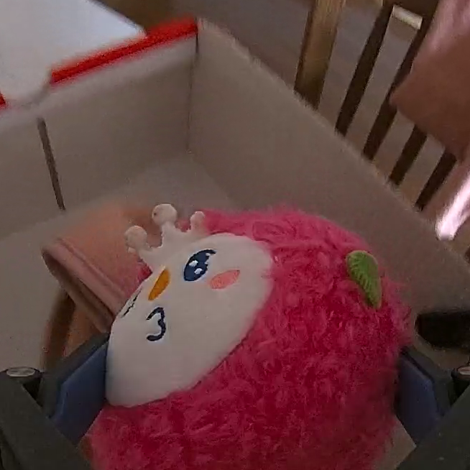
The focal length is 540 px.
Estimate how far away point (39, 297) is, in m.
0.288
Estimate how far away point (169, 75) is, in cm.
30.3
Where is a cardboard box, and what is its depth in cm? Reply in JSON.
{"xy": [173, 116], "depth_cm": 33.0}
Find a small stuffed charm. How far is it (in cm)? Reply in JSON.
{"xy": [253, 356], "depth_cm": 11.3}
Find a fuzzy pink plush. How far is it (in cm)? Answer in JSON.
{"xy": [297, 412], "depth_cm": 11.0}
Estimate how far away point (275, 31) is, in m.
1.727
